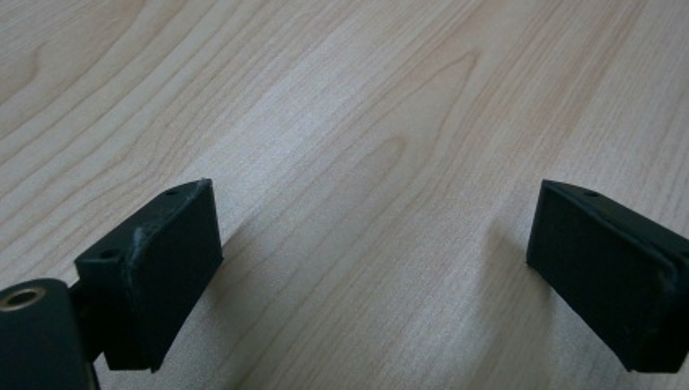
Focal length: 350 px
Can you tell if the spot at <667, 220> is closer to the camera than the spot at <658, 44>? Yes
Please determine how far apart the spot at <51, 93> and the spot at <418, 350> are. Roughly 14.8 centimetres in a straight line.
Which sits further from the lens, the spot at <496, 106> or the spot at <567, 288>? The spot at <496, 106>.
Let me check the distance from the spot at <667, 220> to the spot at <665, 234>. Somewhere around 5.5 centimetres.
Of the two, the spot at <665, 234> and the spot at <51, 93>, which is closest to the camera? It's the spot at <665, 234>.
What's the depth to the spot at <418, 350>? It's roughly 8.8 centimetres from the lens.
